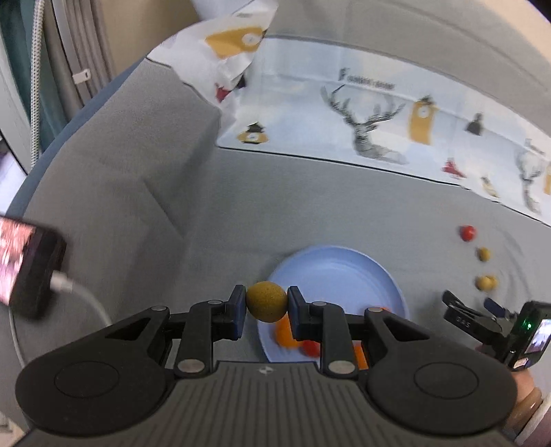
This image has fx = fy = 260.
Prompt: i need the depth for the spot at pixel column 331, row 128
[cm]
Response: The depth is 50.5 cm.

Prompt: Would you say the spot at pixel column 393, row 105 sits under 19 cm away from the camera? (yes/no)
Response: No.

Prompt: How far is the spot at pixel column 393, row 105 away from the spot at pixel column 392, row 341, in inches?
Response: Around 22.4 in.

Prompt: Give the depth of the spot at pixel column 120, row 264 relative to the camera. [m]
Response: Roughly 0.198 m from the viewpoint.

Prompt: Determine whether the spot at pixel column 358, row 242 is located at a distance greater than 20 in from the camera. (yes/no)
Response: No.

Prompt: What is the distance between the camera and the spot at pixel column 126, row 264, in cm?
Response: Roughly 20.5 cm.

